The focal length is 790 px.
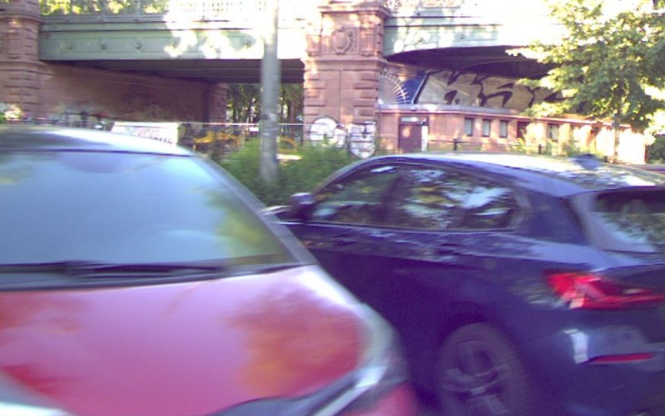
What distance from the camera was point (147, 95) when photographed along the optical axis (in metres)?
38.7

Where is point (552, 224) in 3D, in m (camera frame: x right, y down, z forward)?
(1.04, 0.07, 3.68)

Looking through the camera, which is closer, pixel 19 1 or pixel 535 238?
pixel 535 238

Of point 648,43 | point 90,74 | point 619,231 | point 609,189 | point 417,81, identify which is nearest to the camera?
point 619,231

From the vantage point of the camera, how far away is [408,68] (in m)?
29.9

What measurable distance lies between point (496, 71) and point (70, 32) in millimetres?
17942

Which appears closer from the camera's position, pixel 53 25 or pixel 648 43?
pixel 648 43

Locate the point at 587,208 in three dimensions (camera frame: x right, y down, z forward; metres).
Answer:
(1.22, 0.00, 3.67)

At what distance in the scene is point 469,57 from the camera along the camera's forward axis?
103 feet

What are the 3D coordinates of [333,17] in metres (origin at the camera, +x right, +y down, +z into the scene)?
(0.08, -6.70, 28.45)

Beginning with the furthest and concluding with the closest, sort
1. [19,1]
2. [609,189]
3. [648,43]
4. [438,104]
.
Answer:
[19,1] > [438,104] > [648,43] > [609,189]

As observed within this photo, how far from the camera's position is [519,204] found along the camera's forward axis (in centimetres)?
392

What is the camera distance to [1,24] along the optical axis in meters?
32.8

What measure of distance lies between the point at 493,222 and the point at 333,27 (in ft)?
82.5

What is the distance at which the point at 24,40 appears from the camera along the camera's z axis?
108 feet

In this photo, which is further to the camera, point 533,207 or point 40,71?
point 40,71

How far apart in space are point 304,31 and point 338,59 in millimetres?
2483

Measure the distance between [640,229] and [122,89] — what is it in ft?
118

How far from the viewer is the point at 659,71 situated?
17.7 metres

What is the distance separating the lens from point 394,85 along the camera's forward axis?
1168 inches

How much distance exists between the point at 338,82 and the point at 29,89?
44.6 feet

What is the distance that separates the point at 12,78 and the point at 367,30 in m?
15.1

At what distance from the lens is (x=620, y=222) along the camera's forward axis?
368cm
